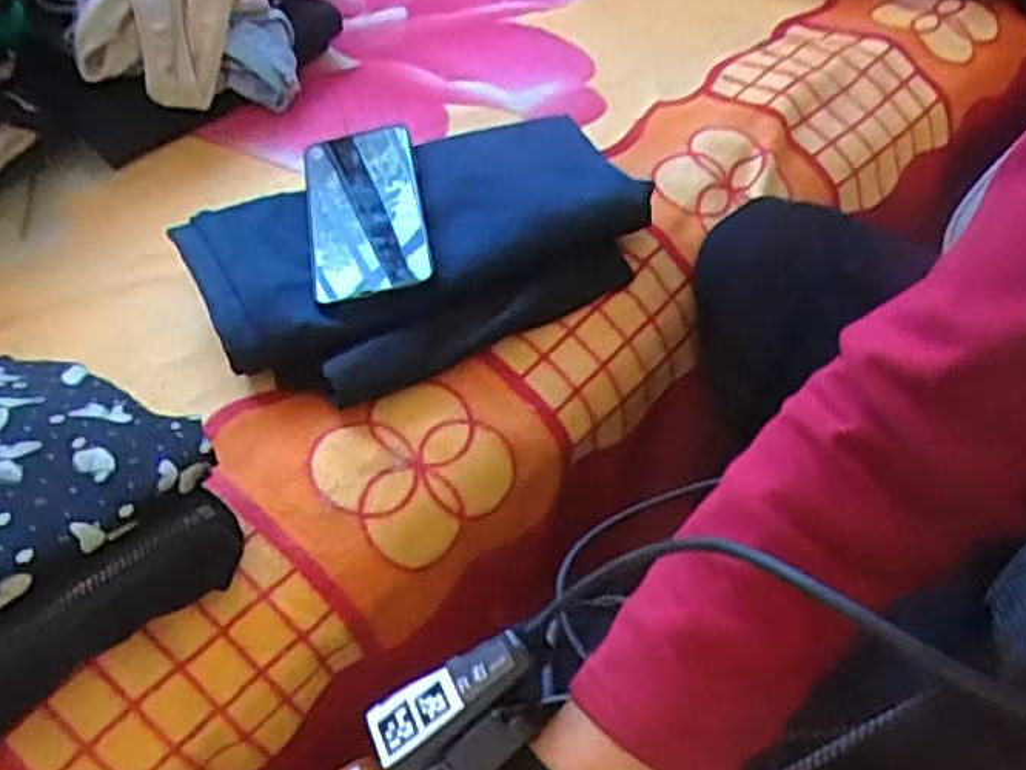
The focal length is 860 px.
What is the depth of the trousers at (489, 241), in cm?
58.6
